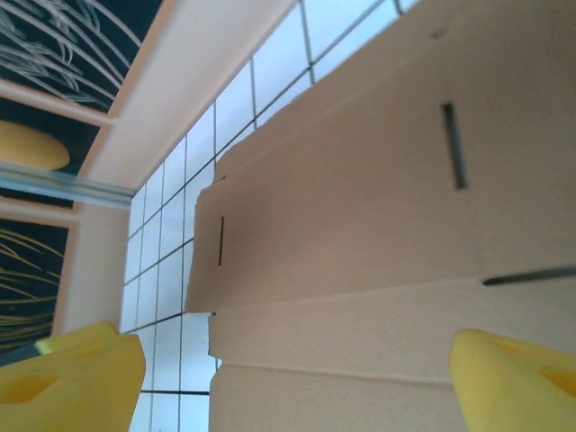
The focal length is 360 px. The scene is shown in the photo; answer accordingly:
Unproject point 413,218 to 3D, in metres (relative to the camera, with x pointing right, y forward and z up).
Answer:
(0.083, 0.234, 0.001)

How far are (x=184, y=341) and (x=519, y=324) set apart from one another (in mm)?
403

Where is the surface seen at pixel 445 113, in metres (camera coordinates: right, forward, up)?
(0.102, 0.229, 0.069)

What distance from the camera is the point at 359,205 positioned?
0.273 m

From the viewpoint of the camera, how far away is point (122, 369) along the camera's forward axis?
0.275ft

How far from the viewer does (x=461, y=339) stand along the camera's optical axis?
0.286 ft

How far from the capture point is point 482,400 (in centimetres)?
7.9

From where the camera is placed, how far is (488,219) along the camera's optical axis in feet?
0.647

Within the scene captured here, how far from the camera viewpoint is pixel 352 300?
0.861 ft

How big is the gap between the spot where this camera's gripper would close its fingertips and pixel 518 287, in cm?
14.5

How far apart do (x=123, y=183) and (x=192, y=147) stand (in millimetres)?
341

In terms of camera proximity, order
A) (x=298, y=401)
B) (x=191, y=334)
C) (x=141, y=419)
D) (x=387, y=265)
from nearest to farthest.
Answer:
(x=387, y=265), (x=298, y=401), (x=191, y=334), (x=141, y=419)

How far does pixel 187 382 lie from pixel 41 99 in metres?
0.492

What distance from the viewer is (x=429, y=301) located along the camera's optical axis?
215 millimetres

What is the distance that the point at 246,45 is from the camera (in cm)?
47.9

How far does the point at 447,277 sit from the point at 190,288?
14.19 inches

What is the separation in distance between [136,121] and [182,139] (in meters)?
0.095

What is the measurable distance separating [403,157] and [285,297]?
0.159 metres

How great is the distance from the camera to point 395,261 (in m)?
0.240

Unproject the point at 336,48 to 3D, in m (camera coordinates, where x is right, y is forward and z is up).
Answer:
(0.045, 0.330, 0.160)

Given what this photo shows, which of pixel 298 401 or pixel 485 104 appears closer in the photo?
pixel 485 104

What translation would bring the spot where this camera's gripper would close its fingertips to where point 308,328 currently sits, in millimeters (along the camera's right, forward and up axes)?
(15, 201, -55)

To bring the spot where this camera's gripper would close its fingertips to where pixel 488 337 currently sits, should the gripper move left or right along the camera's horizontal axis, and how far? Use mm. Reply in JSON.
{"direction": "right", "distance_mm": 44}

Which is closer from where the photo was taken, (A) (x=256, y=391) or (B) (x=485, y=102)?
(B) (x=485, y=102)

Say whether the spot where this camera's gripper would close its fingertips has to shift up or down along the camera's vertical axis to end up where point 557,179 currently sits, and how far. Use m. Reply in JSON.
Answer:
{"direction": "up", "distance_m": 0.054}

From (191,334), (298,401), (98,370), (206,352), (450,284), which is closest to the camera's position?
(98,370)

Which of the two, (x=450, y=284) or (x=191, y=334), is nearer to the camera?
(x=450, y=284)
